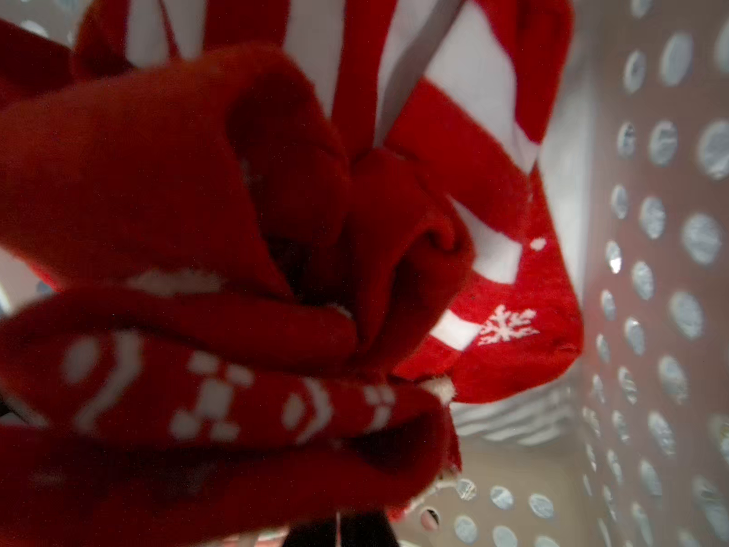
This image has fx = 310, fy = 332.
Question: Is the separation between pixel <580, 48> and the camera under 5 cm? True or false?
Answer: false

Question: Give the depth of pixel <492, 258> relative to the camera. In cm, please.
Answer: approximately 9.7 cm

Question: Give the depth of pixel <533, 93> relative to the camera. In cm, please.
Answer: approximately 7.6 cm

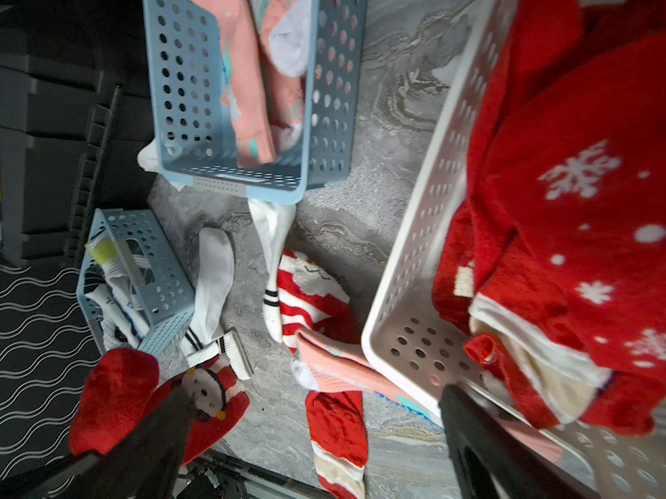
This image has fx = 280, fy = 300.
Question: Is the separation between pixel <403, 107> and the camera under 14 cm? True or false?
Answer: false

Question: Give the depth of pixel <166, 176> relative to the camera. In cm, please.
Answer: approximately 30.0 cm

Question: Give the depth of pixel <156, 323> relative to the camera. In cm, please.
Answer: approximately 39.9 cm

